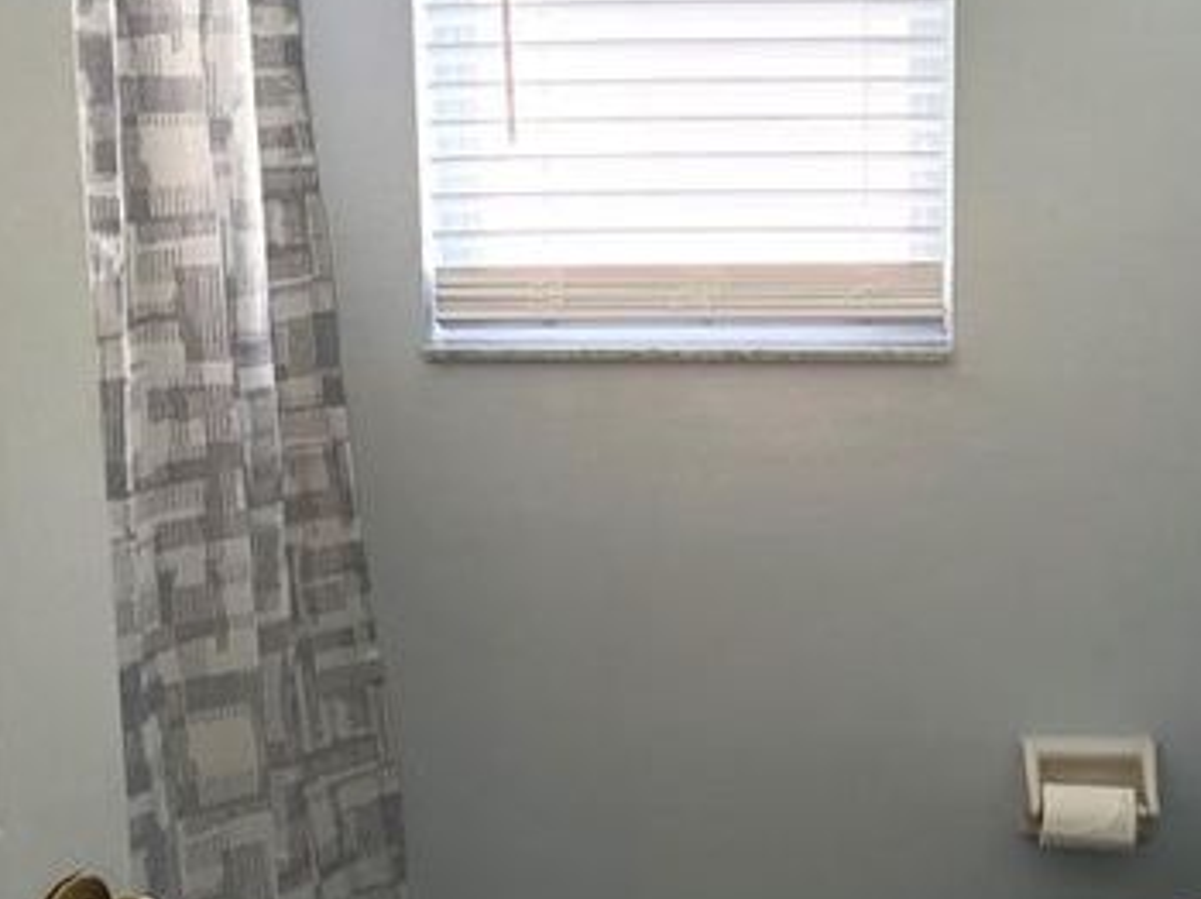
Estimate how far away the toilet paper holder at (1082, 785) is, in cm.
209.4
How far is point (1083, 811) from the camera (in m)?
2.020
